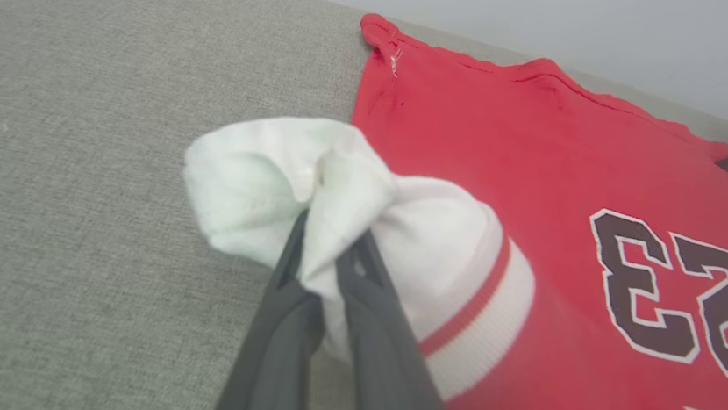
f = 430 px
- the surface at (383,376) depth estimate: 6.3 cm.
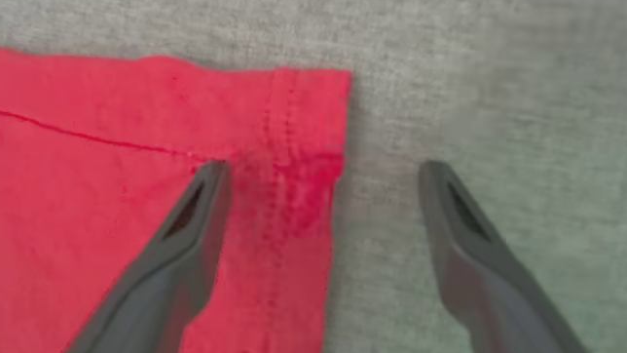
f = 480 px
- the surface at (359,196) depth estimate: 10.8 cm.
